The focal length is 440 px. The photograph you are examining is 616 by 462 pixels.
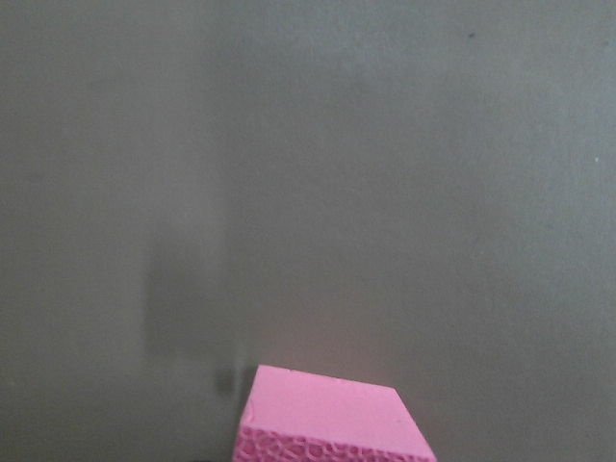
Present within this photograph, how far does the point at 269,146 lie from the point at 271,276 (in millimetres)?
57

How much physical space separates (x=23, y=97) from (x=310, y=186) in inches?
5.16

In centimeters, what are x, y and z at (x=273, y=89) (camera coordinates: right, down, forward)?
(-1.6, -6.2, 19.7)

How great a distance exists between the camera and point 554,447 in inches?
7.77

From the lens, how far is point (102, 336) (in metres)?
0.193

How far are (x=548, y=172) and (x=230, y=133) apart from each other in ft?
0.468

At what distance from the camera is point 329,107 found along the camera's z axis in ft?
0.647

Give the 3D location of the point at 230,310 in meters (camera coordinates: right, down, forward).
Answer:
(-0.034, 0.035, 0.195)

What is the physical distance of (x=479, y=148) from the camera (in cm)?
19.8

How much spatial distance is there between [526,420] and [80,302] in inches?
8.00

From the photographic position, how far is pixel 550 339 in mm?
198

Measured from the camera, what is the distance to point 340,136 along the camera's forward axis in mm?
197

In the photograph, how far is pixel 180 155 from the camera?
0.640ft

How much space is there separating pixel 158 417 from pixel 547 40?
24.0 centimetres

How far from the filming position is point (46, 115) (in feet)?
0.636

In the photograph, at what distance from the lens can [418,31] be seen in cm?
19.9

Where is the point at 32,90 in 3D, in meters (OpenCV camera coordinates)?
(-0.121, -0.061, 0.194)

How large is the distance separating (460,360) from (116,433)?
0.503 ft
